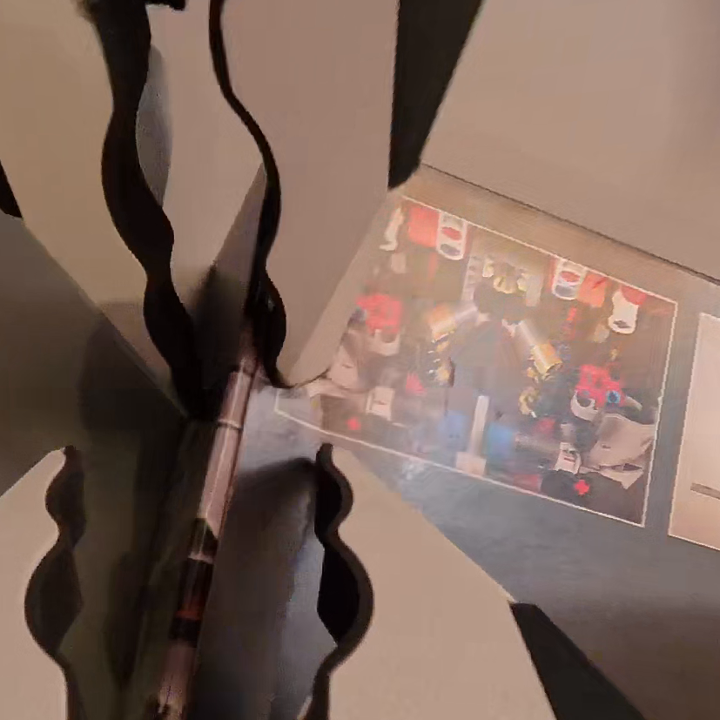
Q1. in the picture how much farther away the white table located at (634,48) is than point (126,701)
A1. About 20.0 cm

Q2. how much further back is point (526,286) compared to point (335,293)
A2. About 4.9 cm

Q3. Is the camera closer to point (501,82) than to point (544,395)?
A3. No

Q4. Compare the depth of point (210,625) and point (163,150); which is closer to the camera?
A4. Point (210,625)

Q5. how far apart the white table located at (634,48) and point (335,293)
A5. About 26.3 cm

